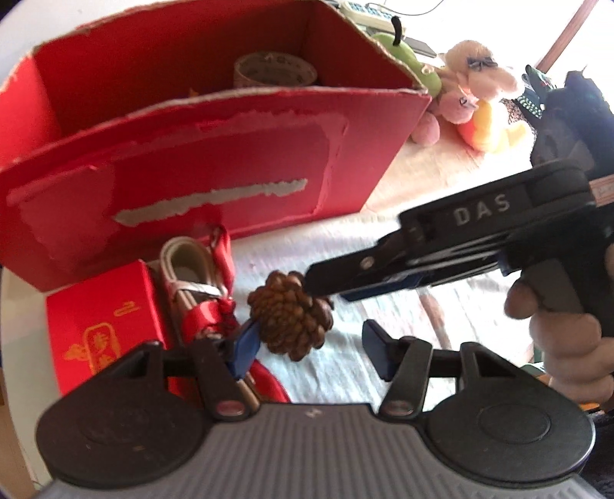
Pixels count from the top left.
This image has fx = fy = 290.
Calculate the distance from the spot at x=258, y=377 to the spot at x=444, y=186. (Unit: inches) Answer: roughly 11 in
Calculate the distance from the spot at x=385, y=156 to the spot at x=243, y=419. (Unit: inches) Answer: roughly 7 in
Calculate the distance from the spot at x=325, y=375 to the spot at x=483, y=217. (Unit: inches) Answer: roughly 6 in
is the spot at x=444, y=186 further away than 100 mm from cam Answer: yes
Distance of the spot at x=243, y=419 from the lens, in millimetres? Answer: roughly 57 mm
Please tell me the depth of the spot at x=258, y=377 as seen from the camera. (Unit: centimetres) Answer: roughly 14 cm
